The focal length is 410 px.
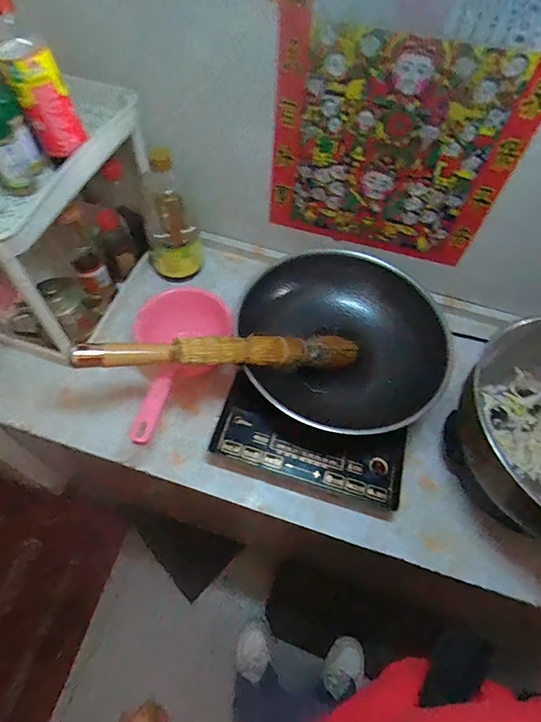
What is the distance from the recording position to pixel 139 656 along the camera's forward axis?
3.708ft

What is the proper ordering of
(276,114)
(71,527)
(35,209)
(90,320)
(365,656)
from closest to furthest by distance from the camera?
(35,209) < (276,114) < (90,320) < (365,656) < (71,527)

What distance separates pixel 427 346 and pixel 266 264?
35.4 cm

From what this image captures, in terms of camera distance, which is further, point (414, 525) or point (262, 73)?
point (414, 525)

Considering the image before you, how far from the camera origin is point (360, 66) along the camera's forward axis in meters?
0.48

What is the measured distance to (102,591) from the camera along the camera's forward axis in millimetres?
1151

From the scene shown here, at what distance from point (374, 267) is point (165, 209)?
357 millimetres

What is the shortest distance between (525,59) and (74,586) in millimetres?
1430

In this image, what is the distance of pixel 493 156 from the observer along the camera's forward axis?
529 millimetres

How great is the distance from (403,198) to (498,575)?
55.5cm

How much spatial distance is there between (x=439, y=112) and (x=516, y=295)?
371mm

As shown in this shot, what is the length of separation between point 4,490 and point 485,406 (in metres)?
1.23

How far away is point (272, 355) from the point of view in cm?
55.4

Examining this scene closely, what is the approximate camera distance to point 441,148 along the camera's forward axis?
1.776ft

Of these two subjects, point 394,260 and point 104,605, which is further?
point 104,605

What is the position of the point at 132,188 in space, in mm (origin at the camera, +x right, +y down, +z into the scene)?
(-237, -298, 680)

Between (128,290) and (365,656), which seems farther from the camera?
(365,656)

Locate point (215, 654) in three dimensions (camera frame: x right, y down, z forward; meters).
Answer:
(-0.147, 0.783, 1.144)

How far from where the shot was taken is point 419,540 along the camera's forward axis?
1.943 ft

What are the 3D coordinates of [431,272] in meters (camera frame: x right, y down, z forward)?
(0.297, -0.166, 0.744)

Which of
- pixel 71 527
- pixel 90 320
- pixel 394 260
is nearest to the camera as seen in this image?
pixel 90 320

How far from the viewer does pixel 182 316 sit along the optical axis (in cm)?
69.8

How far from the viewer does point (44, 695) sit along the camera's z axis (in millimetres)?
1045
